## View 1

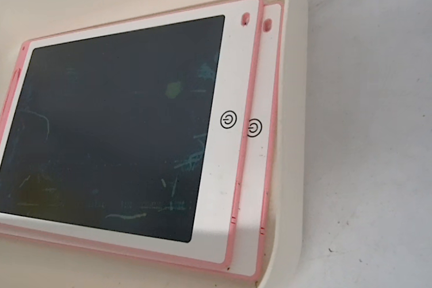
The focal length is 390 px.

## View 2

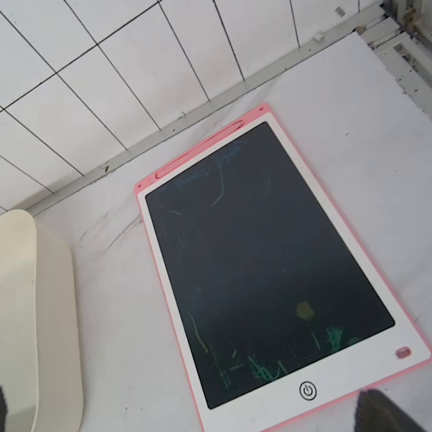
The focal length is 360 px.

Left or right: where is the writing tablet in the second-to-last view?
left

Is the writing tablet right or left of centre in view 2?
right

